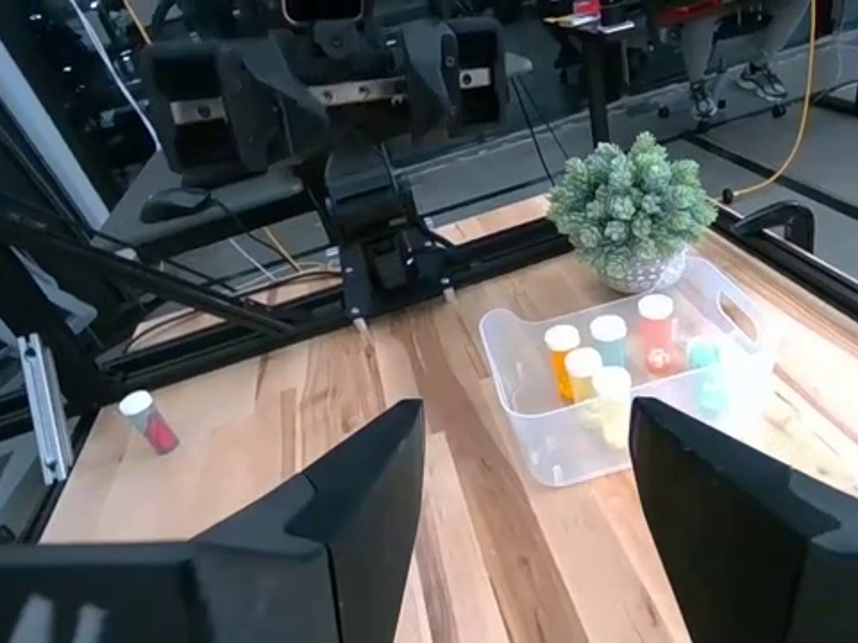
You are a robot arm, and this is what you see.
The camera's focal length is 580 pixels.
left or right from the gripper to the white round cap at (656, 304): Right
jaw tips to the white round cap at (656, 304) forward along the gripper's pointing direction: 35 centimetres
